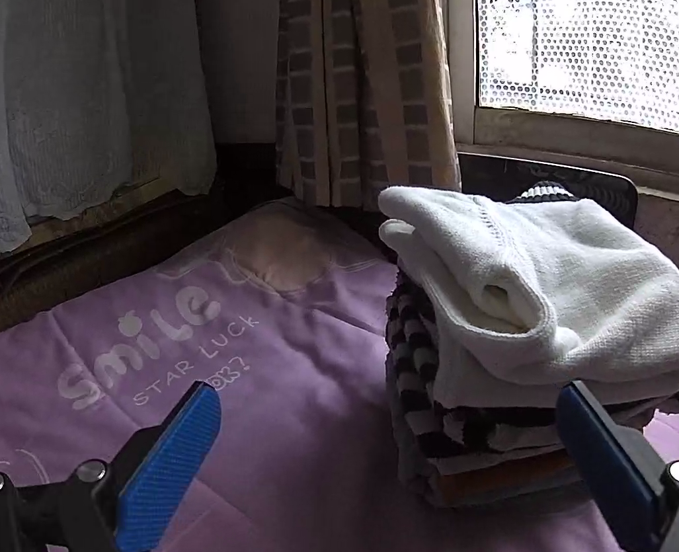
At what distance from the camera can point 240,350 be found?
443mm

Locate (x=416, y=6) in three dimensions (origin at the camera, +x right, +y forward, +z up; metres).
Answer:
(0.097, 0.475, 0.381)

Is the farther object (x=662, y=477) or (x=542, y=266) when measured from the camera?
(x=542, y=266)

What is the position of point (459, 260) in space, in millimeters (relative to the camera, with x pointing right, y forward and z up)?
(55, 180, 7)

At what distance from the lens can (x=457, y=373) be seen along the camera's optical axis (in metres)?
0.160

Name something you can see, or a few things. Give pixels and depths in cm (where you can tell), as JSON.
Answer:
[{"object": "folded white knit garment", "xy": [557, 289]}, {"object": "checked curtain", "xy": [358, 18], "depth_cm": 53.3}, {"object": "white lace cloth", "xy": [8, 58]}, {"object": "purple bedsheet", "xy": [272, 501], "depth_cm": 26.1}]

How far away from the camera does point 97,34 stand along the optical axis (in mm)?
579

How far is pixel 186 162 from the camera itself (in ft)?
2.668

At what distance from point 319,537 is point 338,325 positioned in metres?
0.263

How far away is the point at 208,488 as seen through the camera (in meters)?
0.276

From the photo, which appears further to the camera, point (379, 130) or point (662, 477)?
point (379, 130)

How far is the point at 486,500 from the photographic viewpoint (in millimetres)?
221

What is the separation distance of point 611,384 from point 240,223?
596mm

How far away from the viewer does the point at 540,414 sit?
0.522 ft

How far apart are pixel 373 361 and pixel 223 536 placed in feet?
0.737

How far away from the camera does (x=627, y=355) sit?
14.0 cm

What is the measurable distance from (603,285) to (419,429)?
0.120m

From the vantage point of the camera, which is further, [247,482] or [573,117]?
[573,117]
